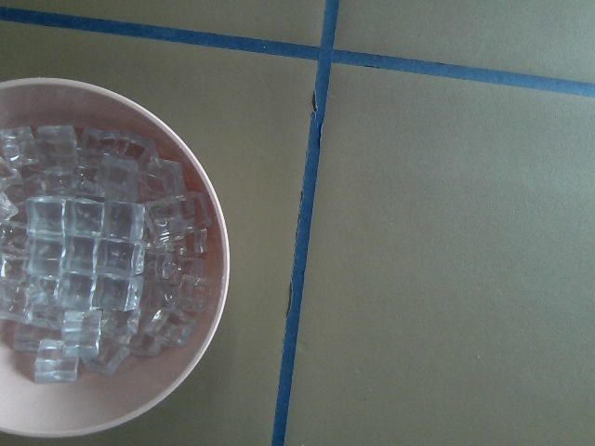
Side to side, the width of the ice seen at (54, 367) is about 27 mm.
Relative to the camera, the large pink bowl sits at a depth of 268 mm.
